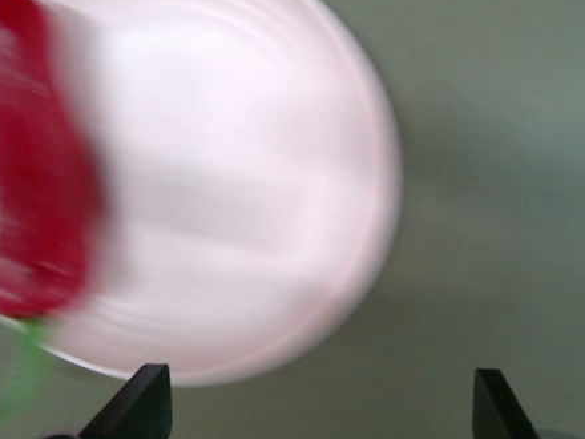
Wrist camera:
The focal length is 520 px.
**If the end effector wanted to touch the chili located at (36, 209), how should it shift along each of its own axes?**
Left by 121 mm, then up by 55 mm, then forward by 50 mm.

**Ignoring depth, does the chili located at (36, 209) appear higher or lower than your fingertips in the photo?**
Higher.

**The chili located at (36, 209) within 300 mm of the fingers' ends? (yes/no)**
Yes.

